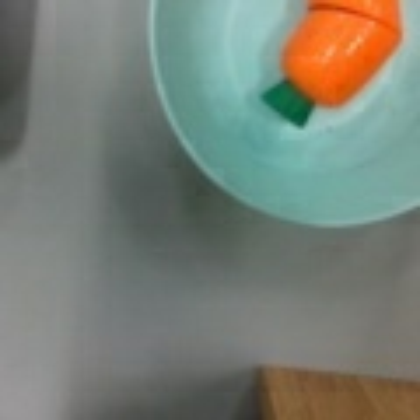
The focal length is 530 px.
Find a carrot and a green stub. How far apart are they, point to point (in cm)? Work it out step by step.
Carrot: pixel (341, 47), depth ≈ 18.6 cm
Green stub: pixel (285, 99), depth ≈ 20.0 cm
Gap across the image ≈ 2.3 cm
Depth gap = 20.0 − 18.6 = 1.4 cm
Distance = √(gap across the image² + depth gap²) = √(2.3² + 1.4²) = 2.7 cm
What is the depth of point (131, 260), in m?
0.24
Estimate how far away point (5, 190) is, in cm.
22.6
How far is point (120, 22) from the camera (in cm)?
21.4
